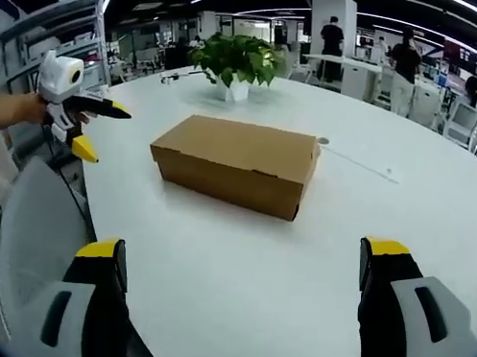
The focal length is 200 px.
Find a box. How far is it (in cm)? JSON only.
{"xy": [252, 166], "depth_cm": 31.1}
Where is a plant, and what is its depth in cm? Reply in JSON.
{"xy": [246, 56], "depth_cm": 70.7}
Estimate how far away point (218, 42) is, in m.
0.67
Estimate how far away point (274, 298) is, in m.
0.21
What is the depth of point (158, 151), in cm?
37.4
